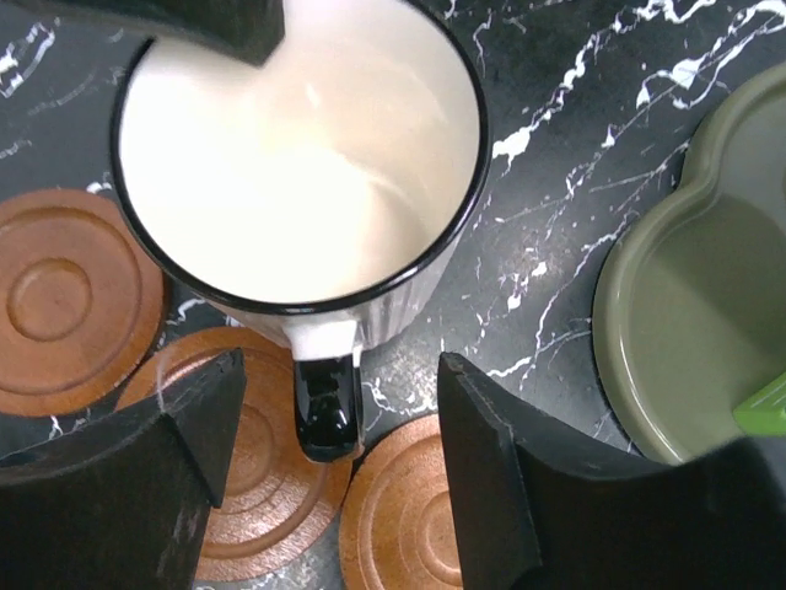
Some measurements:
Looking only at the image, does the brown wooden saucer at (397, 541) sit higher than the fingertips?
no
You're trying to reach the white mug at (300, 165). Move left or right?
left
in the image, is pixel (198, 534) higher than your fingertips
no
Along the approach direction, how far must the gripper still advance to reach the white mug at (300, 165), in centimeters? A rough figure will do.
6 cm
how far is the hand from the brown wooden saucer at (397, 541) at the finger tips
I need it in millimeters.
122 mm
